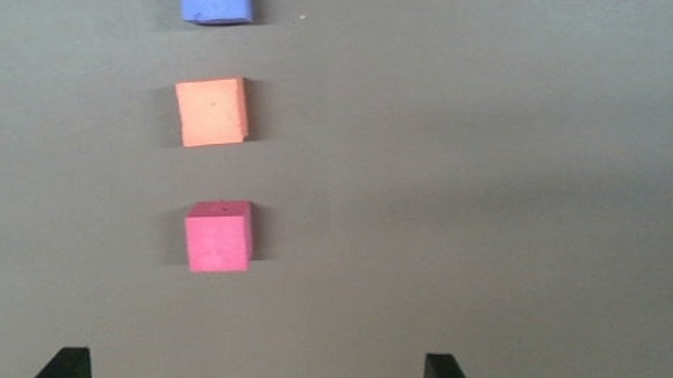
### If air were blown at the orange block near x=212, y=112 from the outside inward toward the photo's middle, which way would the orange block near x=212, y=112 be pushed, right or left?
Right.

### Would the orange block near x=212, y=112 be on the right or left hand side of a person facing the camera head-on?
Right.

